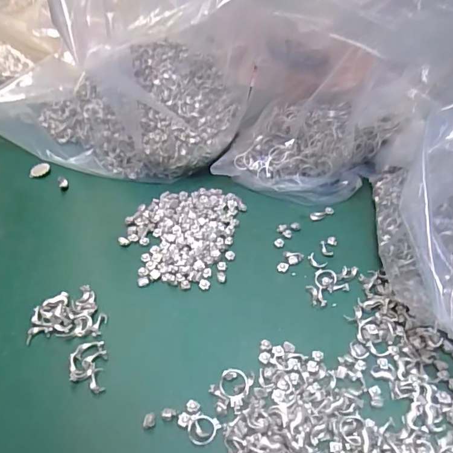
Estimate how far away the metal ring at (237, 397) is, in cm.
32.9
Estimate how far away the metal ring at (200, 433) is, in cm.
30.8
